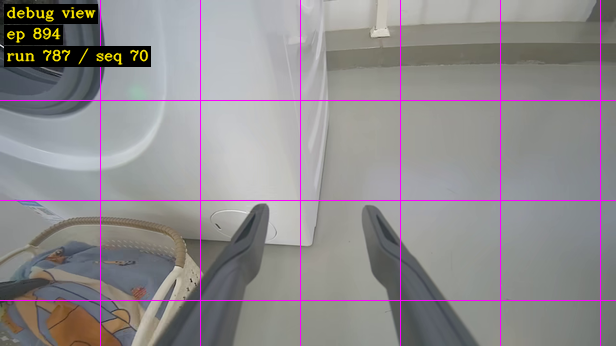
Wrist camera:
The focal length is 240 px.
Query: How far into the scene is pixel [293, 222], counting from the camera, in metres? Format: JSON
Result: {"answer_m": 0.339}
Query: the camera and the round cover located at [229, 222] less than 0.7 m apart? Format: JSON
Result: {"answer": true}
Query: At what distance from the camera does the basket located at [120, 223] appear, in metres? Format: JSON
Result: {"answer_m": 0.339}
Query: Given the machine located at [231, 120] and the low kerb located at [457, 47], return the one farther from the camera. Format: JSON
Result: {"answer": "low kerb"}
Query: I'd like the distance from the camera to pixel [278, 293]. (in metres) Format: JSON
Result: {"answer_m": 0.372}
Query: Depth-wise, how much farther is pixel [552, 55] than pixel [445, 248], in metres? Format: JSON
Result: {"answer_m": 0.353}
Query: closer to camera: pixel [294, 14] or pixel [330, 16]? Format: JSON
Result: {"answer": "pixel [294, 14]"}
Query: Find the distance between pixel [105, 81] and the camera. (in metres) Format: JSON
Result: {"answer_m": 0.223}
